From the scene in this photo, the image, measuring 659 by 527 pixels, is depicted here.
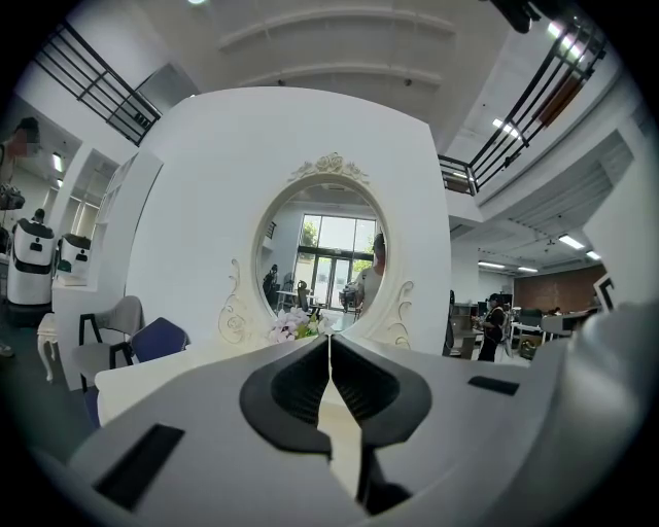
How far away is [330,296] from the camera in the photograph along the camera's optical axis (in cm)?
49.1

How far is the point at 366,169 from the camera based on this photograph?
546 mm

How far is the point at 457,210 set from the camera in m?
1.87

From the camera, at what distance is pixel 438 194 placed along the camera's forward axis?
50.8 cm

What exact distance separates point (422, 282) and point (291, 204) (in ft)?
1.78

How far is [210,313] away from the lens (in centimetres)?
52.0

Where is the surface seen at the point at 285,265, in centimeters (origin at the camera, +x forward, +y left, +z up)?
(53.2, 14.7, -1.3)

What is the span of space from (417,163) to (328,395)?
33.86 inches

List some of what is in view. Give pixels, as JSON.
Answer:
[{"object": "mirror", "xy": [327, 247]}]

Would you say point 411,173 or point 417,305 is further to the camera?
point 411,173

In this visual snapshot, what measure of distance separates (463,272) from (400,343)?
3994 mm

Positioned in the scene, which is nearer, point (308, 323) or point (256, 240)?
point (308, 323)

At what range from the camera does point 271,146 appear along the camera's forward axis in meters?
0.61

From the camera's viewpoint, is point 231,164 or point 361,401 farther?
point 231,164

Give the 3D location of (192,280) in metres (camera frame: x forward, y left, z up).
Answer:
(0.559, 0.601, -0.085)

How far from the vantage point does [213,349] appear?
41.2 cm

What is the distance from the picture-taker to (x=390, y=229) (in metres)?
0.46

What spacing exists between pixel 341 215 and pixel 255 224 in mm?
307
